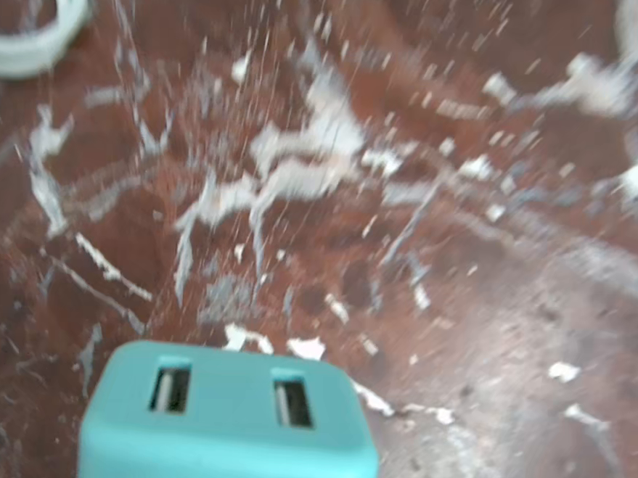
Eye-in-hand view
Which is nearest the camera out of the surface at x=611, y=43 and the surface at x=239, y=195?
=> Comparing how far the surface at x=611, y=43 and the surface at x=239, y=195 are from the camera, the nearer is the surface at x=239, y=195.
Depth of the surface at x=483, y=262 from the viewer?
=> Seen from the camera, the surface at x=483, y=262 lies at a depth of 18 cm.
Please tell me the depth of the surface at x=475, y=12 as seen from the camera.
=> From where the picture was taken, the surface at x=475, y=12 is about 19 cm away.
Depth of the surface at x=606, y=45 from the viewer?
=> The range from the camera to the surface at x=606, y=45 is 20 cm.
